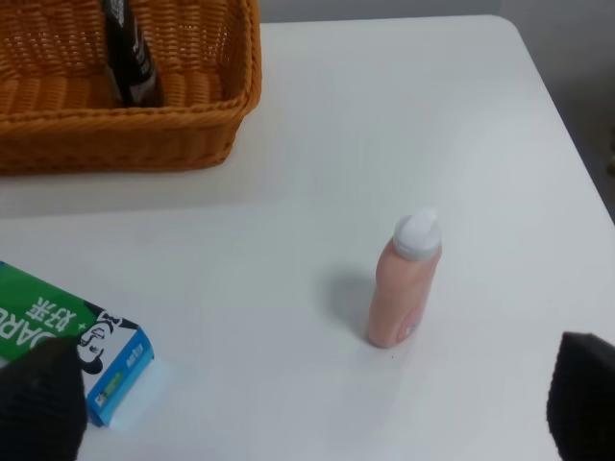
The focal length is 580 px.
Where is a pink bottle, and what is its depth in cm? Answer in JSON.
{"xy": [403, 282], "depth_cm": 35.8}
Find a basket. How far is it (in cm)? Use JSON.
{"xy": [116, 139], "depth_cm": 46.8}
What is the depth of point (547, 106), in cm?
59.2
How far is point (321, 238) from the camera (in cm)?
48.1
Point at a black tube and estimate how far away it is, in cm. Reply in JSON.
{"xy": [130, 53], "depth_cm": 48.0}
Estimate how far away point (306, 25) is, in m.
0.668
